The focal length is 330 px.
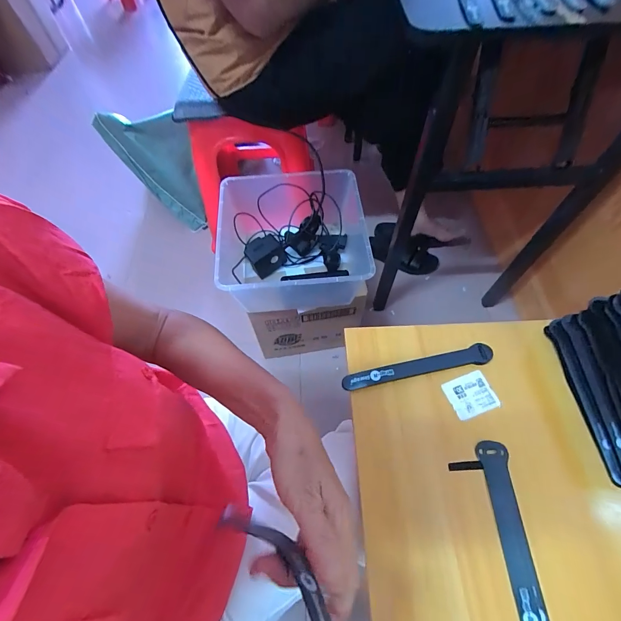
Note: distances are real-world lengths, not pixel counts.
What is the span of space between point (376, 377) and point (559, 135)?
22.06 inches

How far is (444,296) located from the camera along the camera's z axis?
1.14 m

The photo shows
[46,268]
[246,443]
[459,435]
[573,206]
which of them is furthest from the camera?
[573,206]

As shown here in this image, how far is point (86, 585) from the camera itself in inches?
7.70

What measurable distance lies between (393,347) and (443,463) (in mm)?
150

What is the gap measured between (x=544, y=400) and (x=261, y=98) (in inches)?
31.01

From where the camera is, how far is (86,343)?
0.22 metres

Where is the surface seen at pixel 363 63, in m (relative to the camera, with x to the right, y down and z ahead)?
(0.099, -0.461, 0.612)

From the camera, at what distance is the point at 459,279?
1.13m

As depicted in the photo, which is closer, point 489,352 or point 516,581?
point 516,581

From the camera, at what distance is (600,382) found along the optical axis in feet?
1.29

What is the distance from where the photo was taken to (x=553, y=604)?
35.5 cm

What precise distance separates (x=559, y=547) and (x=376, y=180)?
5.007 ft

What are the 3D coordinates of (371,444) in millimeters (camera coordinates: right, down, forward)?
(74, 163, 400)

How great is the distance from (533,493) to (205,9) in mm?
911

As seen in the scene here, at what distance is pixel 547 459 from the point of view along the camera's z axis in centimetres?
40.6

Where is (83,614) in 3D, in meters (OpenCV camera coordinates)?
(-0.132, 0.176, 0.190)

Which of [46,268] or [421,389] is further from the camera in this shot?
[421,389]

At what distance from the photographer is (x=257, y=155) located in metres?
1.32

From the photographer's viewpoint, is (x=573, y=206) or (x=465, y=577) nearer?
(x=465, y=577)

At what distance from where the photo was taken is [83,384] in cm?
21.3

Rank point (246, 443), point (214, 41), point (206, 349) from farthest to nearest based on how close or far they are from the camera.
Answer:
1. point (214, 41)
2. point (246, 443)
3. point (206, 349)

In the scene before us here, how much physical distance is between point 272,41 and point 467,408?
69.2cm
